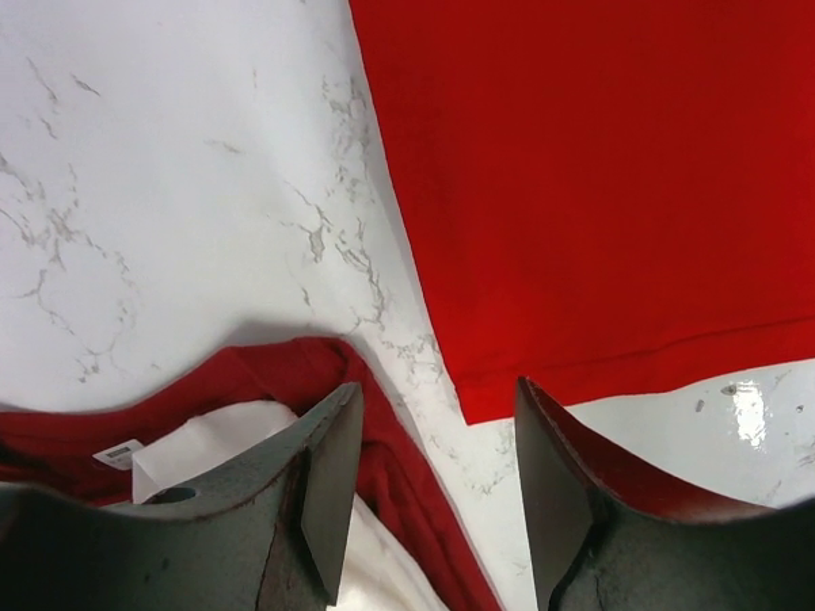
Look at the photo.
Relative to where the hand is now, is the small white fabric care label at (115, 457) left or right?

left

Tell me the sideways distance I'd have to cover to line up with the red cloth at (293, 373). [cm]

left: 5.1 cm

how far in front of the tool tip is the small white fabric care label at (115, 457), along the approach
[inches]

0.8 in

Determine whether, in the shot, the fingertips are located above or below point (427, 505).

above

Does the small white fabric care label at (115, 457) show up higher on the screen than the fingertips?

no

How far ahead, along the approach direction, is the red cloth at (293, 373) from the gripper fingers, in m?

0.028 m

